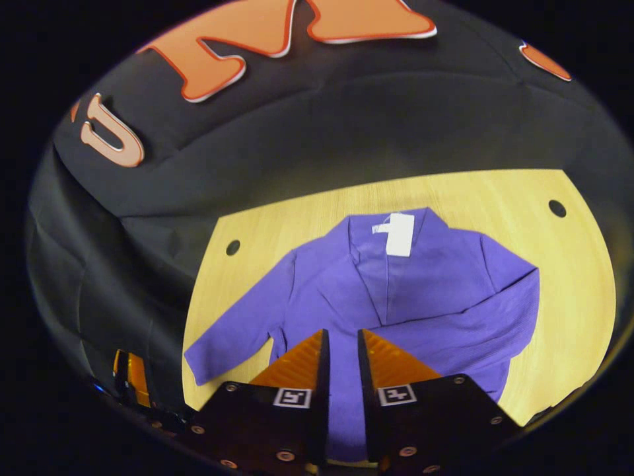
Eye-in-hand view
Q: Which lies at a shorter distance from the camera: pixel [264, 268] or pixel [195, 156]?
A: Pixel [195, 156]
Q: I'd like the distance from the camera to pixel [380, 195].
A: 480 millimetres
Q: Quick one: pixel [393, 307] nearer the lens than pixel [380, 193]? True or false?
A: True
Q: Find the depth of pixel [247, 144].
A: 354 millimetres
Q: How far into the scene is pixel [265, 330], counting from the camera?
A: 389 millimetres
